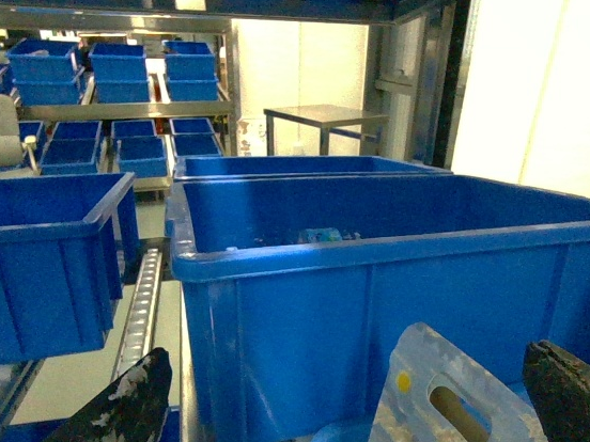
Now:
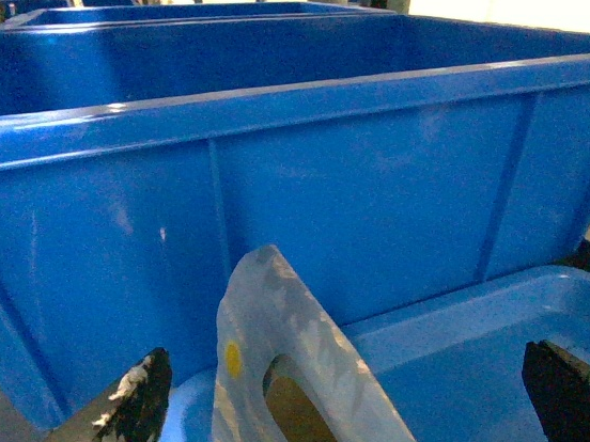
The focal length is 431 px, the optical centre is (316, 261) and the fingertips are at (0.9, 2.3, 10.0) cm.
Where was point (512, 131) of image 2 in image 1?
[553, 268]
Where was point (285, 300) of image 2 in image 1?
[439, 347]
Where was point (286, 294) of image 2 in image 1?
[439, 344]
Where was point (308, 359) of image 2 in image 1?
[457, 373]
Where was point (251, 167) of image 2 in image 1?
[391, 281]
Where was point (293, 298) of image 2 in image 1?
[443, 346]
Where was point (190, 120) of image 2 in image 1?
[365, 253]
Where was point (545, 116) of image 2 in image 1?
[575, 259]
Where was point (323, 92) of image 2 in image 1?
[440, 240]
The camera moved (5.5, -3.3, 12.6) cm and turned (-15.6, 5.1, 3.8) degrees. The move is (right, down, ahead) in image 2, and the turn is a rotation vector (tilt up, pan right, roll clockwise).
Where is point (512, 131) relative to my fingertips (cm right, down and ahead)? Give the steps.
In image 1: (553, 268)
Lens distortion: small
Corrected for the turn = (553, 268) rotated by (15.6, -5.1, -3.8) degrees = (509, 136)
Shift in y = 136 - 131 = 5 px, too small to triangulate
Depth ~ 25.8 cm
Right of the camera = (x - centre x) * depth / focal length = (512 - 316) * 25.8 / 431 = 11.7 cm
Down from the camera = (y - centre y) * depth / focal length = (131 - 261) * 25.8 / 431 = -7.8 cm
From the fingertips = (right, down, depth) - fingertips = (11.7, -7.8, 25.8) - (0.9, 2.3, 10.0) = (10.8, -10.1, 15.8) cm
Between the fingers? no
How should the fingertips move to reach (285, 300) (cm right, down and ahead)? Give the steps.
In image 1: (439, 347)
Lens distortion: small
Corrected for the turn = (439, 347) rotated by (15.6, -5.1, -3.8) degrees = (398, 221)
Shift in x = 398 - 285 = 113 px
Pixels from centre = 398 - 316 = 82 px
Depth = (focal length * move right - pixels from centre * move ahead) / shift = (431 * 5.5 - 82 * 12.6) / 113 = (2370.5 - 1033.2) / 113 = 1337.3 / 113 = 11.8 cm
Right of the camera = (x - centre x) * depth / focal length = (285 - 316) * 11.8 / 431 = -0.8 cm
Down from the camera = (y - centre y) * depth / focal length = (300 - 261) * 11.8 / 431 = 1.1 cm
From the fingertips = (right, down, depth) - fingertips = (-0.8, 1.1, 11.8) - (0.9, 2.3, 10.0) = (-1.7, -1.2, 1.8) cm
Between the fingers? no
